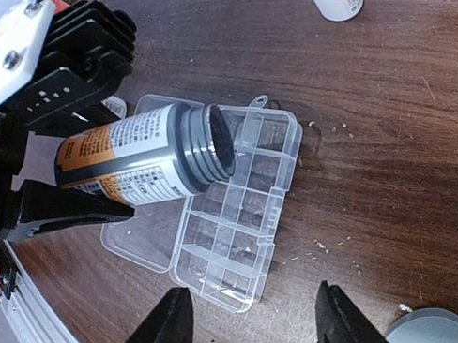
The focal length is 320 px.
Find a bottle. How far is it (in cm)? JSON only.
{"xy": [141, 153], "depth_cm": 15.3}
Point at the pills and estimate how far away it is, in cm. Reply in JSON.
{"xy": [320, 243], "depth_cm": 17.4}
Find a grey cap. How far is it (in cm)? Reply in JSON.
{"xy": [432, 335], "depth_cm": 11.2}
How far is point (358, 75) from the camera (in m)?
0.191
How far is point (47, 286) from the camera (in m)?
0.314
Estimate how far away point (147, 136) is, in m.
0.154
